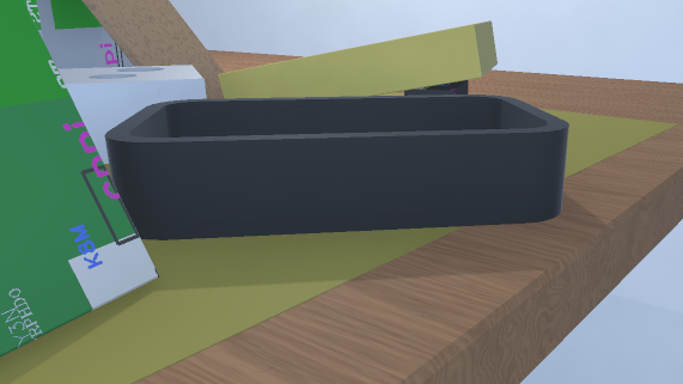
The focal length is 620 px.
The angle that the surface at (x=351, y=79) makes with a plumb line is 0°.
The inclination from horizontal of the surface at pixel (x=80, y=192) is 64°.
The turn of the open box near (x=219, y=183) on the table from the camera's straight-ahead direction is 88°.
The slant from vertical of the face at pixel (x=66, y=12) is 0°.
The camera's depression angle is 16°.
